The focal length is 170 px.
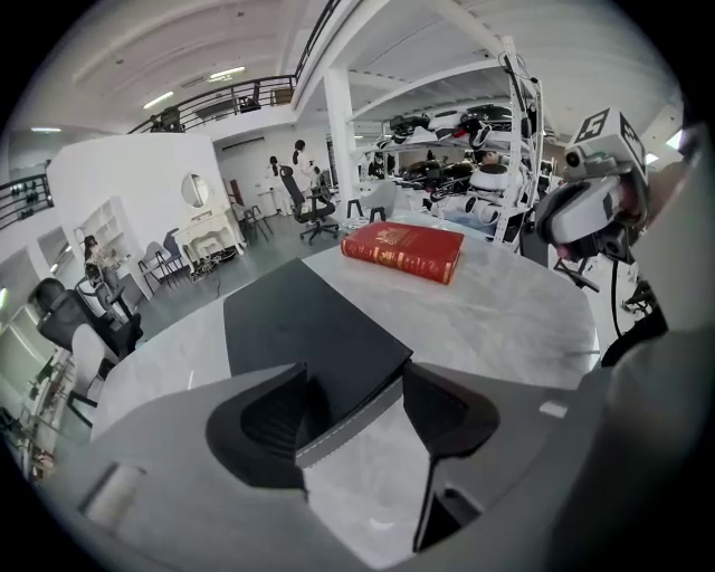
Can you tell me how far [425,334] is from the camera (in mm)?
237

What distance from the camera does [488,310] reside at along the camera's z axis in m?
0.252

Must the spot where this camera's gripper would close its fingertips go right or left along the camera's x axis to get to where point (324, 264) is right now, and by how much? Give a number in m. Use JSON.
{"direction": "left", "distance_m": 0.091}

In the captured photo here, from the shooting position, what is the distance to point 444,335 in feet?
0.754

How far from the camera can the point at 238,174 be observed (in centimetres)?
367.8

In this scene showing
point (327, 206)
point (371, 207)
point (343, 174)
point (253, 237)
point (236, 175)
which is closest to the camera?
point (371, 207)

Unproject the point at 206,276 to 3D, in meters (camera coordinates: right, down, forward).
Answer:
(-2.326, -0.088, 2.107)

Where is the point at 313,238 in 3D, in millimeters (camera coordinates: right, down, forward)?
(-705, -722, 2687)

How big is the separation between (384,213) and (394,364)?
145.2 cm

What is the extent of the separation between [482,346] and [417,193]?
1.349 meters

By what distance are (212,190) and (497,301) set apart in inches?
142.24

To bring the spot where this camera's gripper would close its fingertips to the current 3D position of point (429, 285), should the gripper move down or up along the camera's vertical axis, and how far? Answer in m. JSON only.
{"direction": "up", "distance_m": 0.047}

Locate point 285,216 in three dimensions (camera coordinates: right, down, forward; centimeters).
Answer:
(-197.6, -185.1, 434.1)

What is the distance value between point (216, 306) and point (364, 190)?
2402 mm

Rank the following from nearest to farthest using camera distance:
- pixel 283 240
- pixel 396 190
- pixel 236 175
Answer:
pixel 396 190, pixel 283 240, pixel 236 175

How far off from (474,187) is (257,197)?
5.339m

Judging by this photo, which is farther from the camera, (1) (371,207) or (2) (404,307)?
(1) (371,207)

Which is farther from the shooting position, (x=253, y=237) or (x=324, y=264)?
(x=253, y=237)

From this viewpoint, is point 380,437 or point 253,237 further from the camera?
point 253,237

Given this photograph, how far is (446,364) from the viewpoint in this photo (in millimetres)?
194

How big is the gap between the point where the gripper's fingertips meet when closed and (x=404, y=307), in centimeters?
19.2

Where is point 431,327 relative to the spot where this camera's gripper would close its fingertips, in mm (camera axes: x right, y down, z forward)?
(110, 18, 135)

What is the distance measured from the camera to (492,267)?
351 millimetres

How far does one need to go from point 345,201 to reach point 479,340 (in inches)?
103.08

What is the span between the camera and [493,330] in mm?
220

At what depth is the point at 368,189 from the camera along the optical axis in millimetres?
2157

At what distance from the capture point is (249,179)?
3.899 metres
